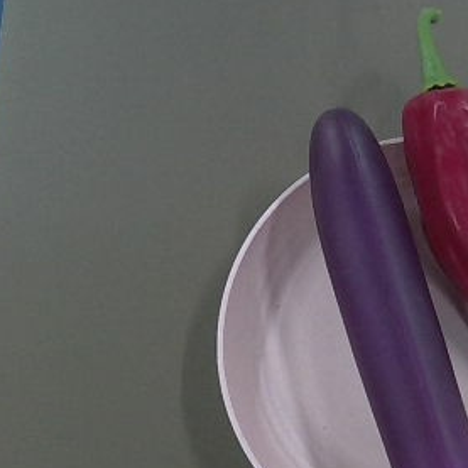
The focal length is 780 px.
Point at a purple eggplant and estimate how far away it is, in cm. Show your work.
Pixel: (365, 237)
Endpoints: (374, 416), (458, 389)
Apparent span = sqrt((458 - 374)**2 + (416 - 389)**2) = 88 px
True span ~ 3.8 cm
Distance = focal length * true span / apparent span = 780 * 3.8 / 88 = 33.7 cm
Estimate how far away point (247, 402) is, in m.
0.374
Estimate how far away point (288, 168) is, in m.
0.415
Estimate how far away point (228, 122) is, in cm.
42.3
